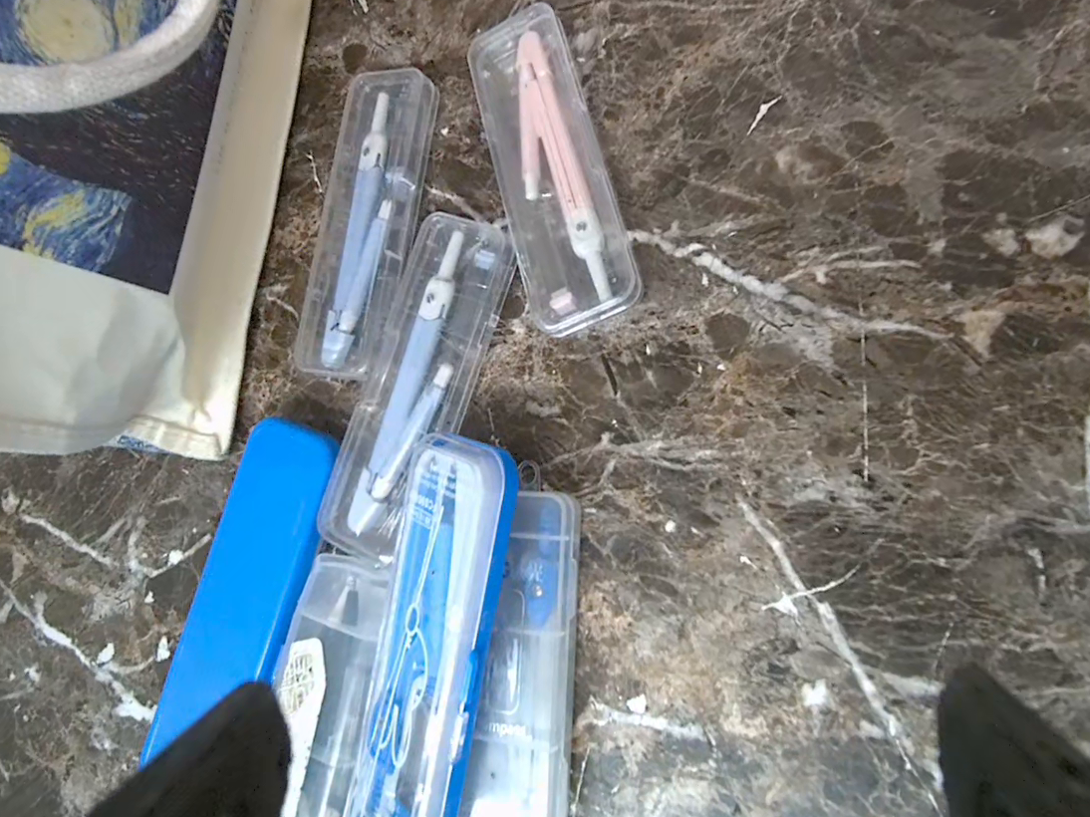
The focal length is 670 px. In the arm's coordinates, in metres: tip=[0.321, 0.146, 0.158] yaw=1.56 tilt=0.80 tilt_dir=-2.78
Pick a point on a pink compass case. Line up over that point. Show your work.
Pink compass case: pixel (555, 173)
Spot straight below the gripper: (762, 605)
Error right in the image ≈ -0.075 m
Error up in the image ≈ 0.155 m
Image right, in the arm's axes = (cos(yaw), sin(yaw)) = (cos(1.56), sin(1.56)) = (0.011, 1.000)
Image up, in the arm's axes = (-sin(yaw), cos(yaw)) = (-1.000, 0.011)
Move = error right × image right + error up × image up = -0.075 × (0.011, 1.000) + 0.155 × (-1.000, 0.011) = (-0.156, -0.073) m
Target = tip + move = (0.321, 0.146) + (-0.156, -0.073) = (0.165, 0.073) m
Length of the move = √((-0.156)² + (-0.073)²) = 0.172 m
Already lined up (within 0.02 m)? 0.172 ≥ 0.02, so no
